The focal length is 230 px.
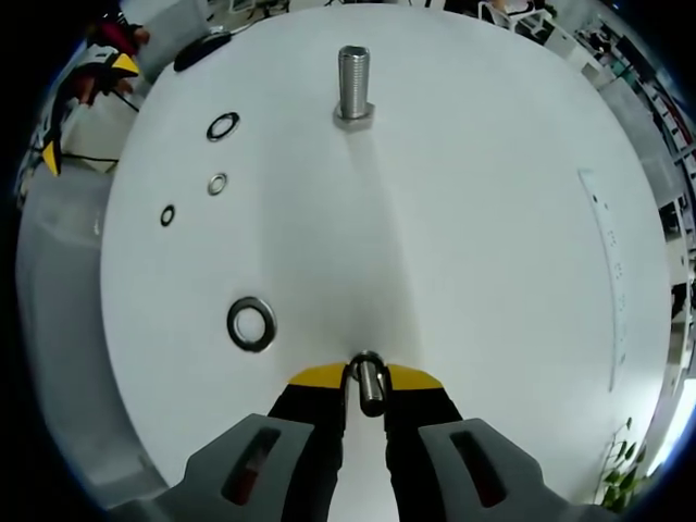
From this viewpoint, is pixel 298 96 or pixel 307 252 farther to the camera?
pixel 298 96

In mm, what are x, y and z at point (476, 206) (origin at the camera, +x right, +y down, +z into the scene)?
(87, -43, 147)

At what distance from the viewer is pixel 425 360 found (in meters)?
0.131

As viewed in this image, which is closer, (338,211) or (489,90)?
(338,211)

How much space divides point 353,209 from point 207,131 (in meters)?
0.166

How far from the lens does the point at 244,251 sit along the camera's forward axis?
140 mm

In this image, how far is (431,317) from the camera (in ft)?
0.445

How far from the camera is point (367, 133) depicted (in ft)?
0.506

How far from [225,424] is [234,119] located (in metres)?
0.255

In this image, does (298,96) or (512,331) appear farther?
(298,96)

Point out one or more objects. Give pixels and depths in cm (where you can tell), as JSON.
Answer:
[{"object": "large bolt", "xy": [353, 82], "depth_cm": 11.0}, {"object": "small bolt", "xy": [370, 386]}]

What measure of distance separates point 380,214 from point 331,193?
0.116ft

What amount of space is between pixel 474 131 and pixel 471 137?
1.1cm

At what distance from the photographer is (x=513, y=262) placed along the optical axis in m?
0.141

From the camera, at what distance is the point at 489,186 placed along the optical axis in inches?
5.91

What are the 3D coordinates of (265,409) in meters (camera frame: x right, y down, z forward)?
(-0.060, 0.096, 0.125)

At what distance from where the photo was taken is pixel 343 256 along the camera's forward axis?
5.53 inches

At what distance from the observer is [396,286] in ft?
0.453
